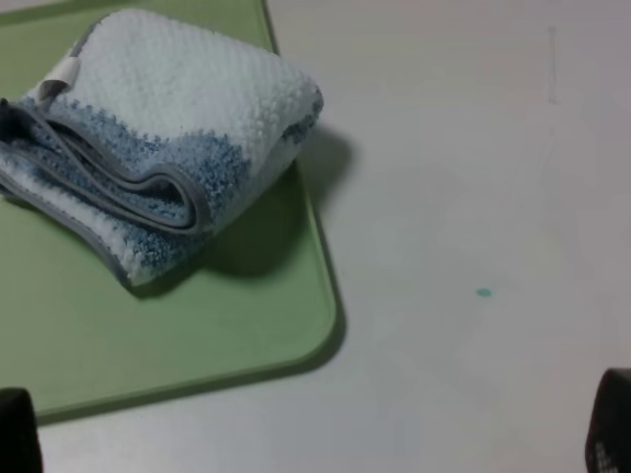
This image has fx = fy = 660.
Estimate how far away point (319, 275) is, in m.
0.411
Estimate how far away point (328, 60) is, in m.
0.516
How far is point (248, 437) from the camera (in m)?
0.363
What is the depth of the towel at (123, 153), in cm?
42.1
